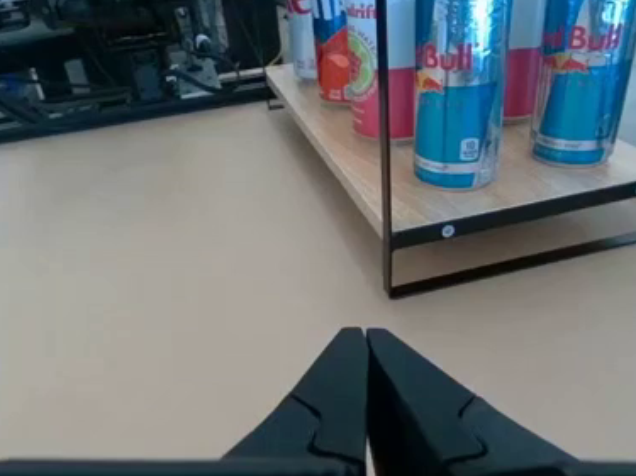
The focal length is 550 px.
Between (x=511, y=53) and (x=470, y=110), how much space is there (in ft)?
0.36

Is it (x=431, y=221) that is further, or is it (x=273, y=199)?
(x=273, y=199)

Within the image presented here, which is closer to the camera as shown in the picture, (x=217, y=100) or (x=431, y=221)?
(x=431, y=221)

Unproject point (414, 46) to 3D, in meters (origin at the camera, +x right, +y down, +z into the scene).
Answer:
(0.055, -0.109, 0.319)

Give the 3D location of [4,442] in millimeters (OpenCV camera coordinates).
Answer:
(-146, 96, 250)

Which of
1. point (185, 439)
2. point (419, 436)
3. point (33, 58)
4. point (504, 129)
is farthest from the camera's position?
point (33, 58)

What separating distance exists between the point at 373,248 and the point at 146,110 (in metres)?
0.42

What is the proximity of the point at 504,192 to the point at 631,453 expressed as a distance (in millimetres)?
157

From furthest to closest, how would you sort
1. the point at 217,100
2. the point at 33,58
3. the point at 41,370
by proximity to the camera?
the point at 33,58 → the point at 217,100 → the point at 41,370

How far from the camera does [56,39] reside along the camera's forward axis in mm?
1022

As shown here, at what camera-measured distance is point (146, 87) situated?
680 millimetres

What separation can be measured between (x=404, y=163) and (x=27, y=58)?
0.91 metres

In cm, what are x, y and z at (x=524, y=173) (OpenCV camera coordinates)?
(13.0, -4.0, 34.7)

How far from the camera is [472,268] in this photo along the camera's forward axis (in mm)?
341

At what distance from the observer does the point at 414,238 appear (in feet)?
0.99

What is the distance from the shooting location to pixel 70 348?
0.31m

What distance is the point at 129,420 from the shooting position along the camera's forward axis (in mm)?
255

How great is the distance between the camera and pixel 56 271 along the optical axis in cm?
38.7

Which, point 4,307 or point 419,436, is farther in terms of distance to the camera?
point 4,307

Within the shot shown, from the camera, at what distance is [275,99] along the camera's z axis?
70.3 centimetres

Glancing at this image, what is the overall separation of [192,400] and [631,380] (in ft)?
0.68

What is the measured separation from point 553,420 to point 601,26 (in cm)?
22.3

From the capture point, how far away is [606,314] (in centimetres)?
29.3
